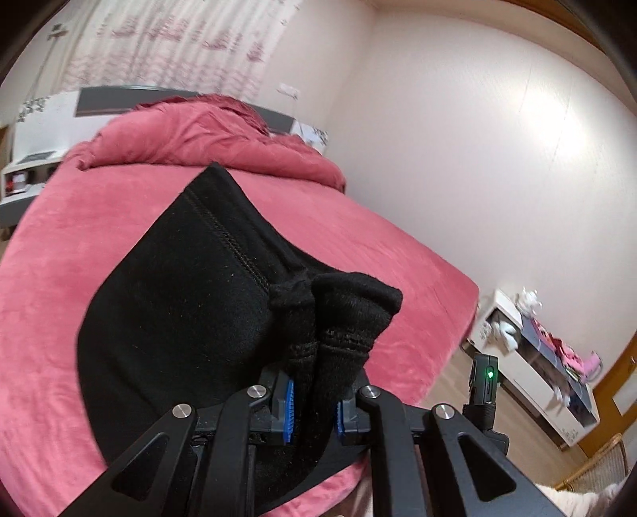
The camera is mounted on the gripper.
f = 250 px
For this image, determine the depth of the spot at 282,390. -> 3.0 in
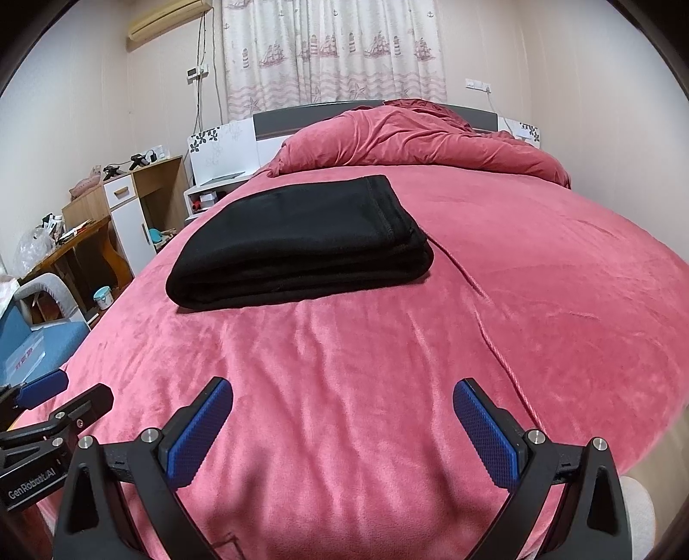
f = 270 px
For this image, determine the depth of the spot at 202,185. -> 60.9 in
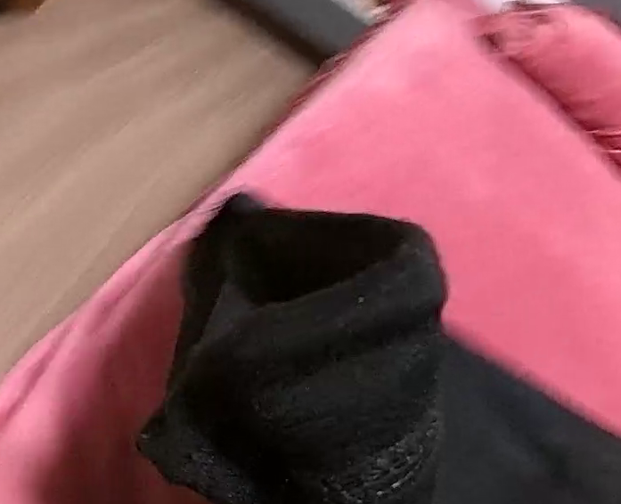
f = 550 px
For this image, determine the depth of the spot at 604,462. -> 9.7 in
